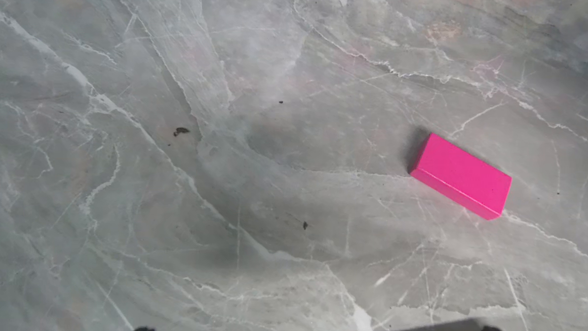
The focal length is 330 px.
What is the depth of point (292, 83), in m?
0.25
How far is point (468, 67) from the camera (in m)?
0.27
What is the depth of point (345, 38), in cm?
26.8
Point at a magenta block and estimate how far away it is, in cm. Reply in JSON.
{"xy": [471, 182], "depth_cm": 22.0}
